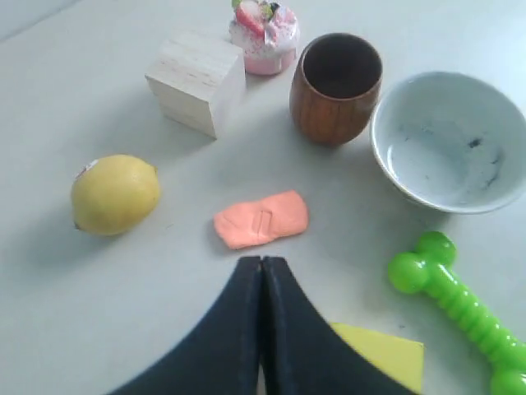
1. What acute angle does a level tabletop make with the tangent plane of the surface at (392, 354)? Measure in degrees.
Around 3°.
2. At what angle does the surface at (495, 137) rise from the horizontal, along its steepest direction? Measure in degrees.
Around 65°.
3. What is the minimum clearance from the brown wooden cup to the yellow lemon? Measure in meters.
Around 0.122 m.
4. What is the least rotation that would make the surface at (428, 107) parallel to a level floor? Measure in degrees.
Around 61°.
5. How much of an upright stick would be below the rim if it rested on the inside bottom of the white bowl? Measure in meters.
Around 0.048 m.
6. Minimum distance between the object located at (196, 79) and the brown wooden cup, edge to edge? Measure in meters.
Around 0.049 m.
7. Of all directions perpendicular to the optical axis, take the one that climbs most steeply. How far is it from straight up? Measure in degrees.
Around 69°.
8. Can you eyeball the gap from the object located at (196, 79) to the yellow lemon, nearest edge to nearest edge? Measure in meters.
Around 0.059 m.
